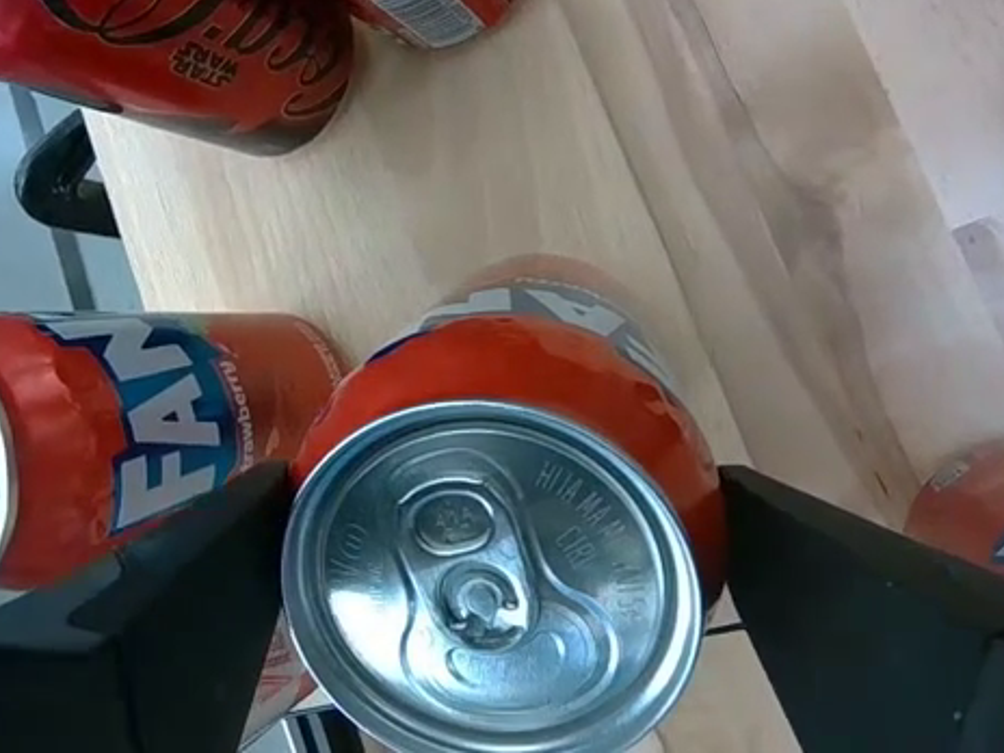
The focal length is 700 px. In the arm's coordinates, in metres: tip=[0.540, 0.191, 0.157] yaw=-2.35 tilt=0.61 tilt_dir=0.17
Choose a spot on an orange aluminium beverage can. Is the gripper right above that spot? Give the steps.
Orange aluminium beverage can: pixel (505, 557)
Spot straight below the gripper: (506, 492)
Offset right in the picture ≈ 0.009 m
Offset up in the picture ≈ -0.005 m
Picture right, in the arm's axes = (cos(yaw), sin(yaw)) = (cos(-2.35), sin(-2.35)) = (-0.703, -0.711)
Picture up, in the arm's axes = (-sin(yaw), cos(yaw)) = (0.711, -0.703)
Move = offset right × picture right + offset up × picture up = 0.009 × (-0.703, -0.711) + (-0.005) × (0.711, -0.703) = (-0.010, -0.003) m
New position = tip + move = (0.540, 0.191) + (-0.010, -0.003) = (0.530, 0.188) m
Distance to move = √((-0.010)² + (-0.003)²) = 0.010 m
Lined up (within 0.02 m)? 0.010 < 0.02, so yes
